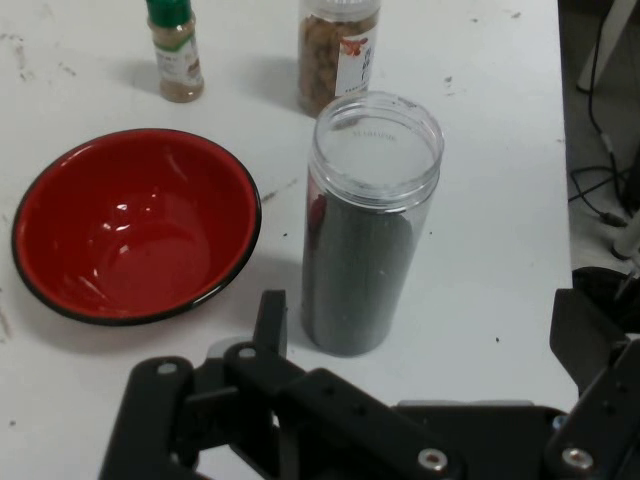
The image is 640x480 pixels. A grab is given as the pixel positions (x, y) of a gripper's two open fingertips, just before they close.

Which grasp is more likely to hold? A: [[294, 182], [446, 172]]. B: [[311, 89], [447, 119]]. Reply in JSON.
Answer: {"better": "A", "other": "misses"}

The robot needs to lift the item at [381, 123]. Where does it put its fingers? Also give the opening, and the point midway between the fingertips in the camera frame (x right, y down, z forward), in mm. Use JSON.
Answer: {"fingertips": [[289, 164], [455, 192]], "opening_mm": 84, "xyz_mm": [25, -30, 303]}

